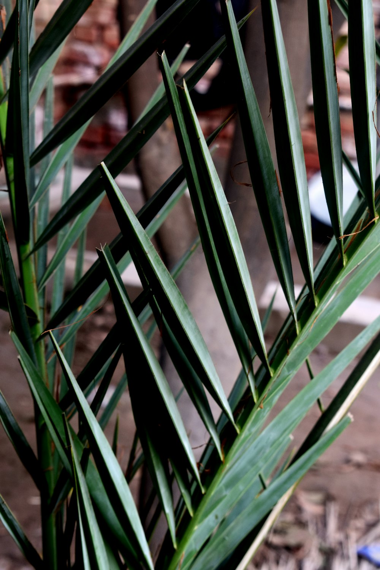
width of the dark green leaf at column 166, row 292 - 1.8 cm
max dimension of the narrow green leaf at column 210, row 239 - 28.2 cm
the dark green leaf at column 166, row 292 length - 22.8 cm
